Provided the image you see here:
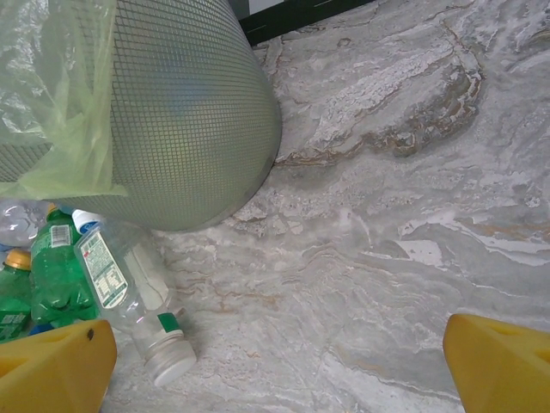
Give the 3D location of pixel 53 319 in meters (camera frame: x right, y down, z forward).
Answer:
(-0.214, 0.108, 0.319)

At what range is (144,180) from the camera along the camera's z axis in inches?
9.03

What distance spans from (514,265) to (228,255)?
239 mm

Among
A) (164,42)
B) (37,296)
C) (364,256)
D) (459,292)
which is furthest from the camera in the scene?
(37,296)

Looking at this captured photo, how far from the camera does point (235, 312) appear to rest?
1.019 ft

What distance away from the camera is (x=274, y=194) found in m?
0.334

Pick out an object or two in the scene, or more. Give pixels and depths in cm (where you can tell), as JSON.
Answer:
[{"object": "clear bottle", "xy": [129, 292]}, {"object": "bin", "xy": [189, 129], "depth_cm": 22.4}]

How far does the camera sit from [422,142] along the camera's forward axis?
295 millimetres

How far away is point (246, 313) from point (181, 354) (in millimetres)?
64

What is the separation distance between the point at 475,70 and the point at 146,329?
1.208 ft

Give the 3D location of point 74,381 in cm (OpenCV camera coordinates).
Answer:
(-4.7, 4.0, 7.7)

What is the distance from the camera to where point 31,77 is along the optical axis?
0.403 ft

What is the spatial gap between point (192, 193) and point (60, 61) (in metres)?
0.154

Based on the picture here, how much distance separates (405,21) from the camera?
339 millimetres

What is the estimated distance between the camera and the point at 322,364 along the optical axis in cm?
27.1

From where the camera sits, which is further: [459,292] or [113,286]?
[113,286]

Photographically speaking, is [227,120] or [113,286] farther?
[113,286]

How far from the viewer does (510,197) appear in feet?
0.846
